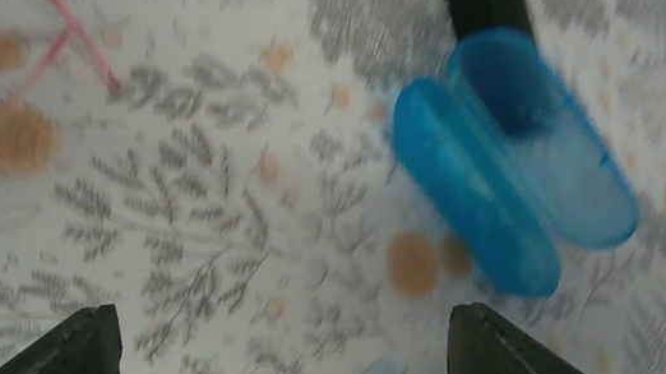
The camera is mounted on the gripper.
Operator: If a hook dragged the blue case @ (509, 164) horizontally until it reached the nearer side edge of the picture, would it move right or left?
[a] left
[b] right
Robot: b
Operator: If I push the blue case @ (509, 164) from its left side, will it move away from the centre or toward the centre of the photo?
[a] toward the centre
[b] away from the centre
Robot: b
